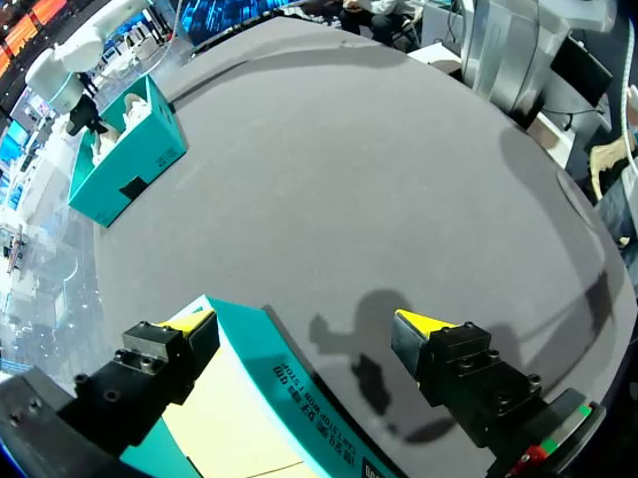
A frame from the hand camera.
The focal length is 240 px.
Looking at this photo, what's the depth of point (496, 138)? In centimeters, please.
=> 35.0
Camera distance of point (117, 192)? In centimeters, please.
=> 40.1
depth from camera for point (405, 68)
In centimeters, please.
=> 45.5
What is the distance between the camera and the shoes at (135, 112)? In centimeters, please.
=> 42.7
